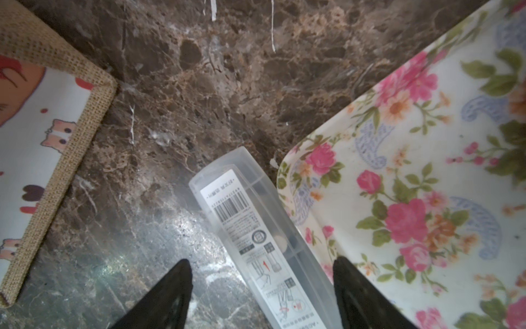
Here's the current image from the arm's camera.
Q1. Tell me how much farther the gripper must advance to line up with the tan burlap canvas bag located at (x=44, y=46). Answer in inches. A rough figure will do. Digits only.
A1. 2

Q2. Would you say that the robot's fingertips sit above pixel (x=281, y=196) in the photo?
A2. no

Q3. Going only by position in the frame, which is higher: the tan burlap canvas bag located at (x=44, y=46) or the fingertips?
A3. the tan burlap canvas bag located at (x=44, y=46)

